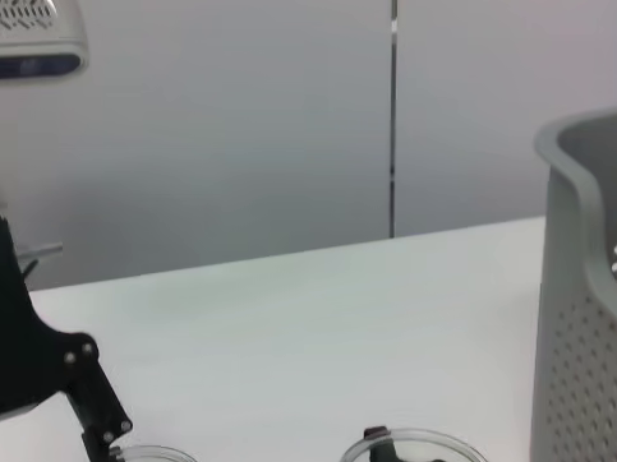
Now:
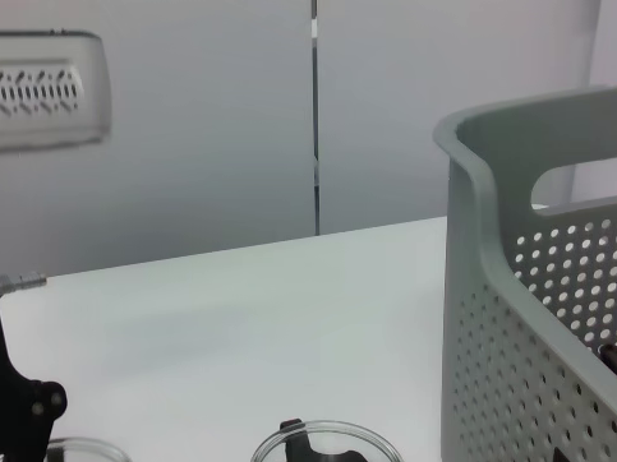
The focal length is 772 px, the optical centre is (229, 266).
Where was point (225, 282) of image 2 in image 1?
[302, 284]
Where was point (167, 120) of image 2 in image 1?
[245, 122]
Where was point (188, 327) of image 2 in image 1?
[267, 328]
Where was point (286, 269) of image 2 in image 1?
[364, 272]
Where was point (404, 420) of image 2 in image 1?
[490, 429]
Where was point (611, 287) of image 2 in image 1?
out of view
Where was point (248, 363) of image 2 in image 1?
[328, 366]
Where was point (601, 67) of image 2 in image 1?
out of view
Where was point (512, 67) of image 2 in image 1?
[601, 65]
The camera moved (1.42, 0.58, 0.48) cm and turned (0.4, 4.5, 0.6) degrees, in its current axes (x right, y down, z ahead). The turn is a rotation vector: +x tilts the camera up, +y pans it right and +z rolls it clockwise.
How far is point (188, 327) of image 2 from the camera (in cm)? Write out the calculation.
In image 1: (267, 328)
Lens distortion: small
With the camera's turn undone = (267, 328) rotated by (-0.4, -4.5, -0.6) degrees = (207, 333)
Parallax in x = 207 − 188 = 19 px
Pixels from centre = 207 − 229 = -22 px
Depth = (focal length × move right − pixels from centre × move ahead) ÷ parallax = (772 × 1.42 − (-22) × 0.48) ÷ 19 = (1096.24 − (-10.56)) ÷ 19 = 1106.8 ÷ 19 = 58.3 cm
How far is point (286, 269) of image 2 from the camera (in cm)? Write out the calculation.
In image 1: (364, 272)
Lens distortion: small
With the camera's turn undone = (364, 272) rotated by (-0.4, -4.5, -0.6) degrees = (302, 276)
Parallax in x = 302 − 286 = 16 px
Pixels from centre = 302 − 229 = 73 px
Depth = (focal length × move right − pixels from centre × move ahead) ÷ parallax = (772 × 1.42 − 73 × 0.48) ÷ 16 = (1096.24 − 35.04) ÷ 16 = 1061.2 ÷ 16 = 66.3 cm
